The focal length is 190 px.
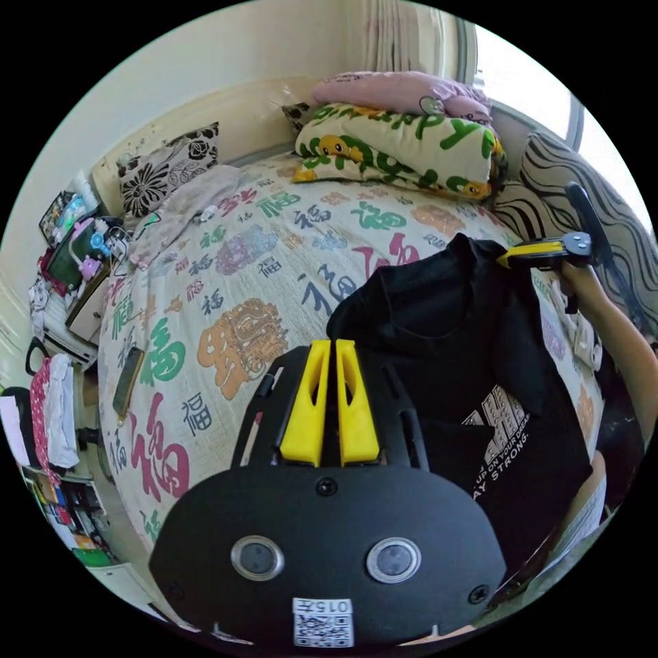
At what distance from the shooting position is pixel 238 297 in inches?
17.43

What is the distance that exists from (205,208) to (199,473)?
38.27 inches

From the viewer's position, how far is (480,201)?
2.179 feet

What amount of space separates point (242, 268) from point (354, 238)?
324 millimetres

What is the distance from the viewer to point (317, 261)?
468mm

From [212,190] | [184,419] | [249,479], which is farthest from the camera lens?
[212,190]

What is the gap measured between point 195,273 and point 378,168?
2.849 ft

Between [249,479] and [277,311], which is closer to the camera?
[249,479]

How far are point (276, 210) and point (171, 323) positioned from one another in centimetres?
52.3

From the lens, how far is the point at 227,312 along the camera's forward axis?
16.77 inches

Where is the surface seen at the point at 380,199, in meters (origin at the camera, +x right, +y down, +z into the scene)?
(0.191, -0.528, 0.618)

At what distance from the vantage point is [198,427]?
1.029 ft

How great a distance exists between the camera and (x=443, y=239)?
1.674 feet

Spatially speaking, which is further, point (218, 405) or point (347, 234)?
point (347, 234)

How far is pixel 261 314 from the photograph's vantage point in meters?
0.41

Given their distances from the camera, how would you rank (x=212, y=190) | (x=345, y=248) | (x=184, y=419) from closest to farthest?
1. (x=184, y=419)
2. (x=345, y=248)
3. (x=212, y=190)

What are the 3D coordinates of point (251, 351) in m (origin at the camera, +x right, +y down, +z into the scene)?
(-0.165, 0.033, 0.377)

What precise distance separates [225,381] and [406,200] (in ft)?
2.84

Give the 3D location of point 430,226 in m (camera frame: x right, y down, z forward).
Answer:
(0.337, -0.372, 0.542)

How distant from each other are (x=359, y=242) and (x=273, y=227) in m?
0.29

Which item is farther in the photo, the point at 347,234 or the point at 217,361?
the point at 347,234

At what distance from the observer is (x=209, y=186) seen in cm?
65.2

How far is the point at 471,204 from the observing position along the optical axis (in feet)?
2.16
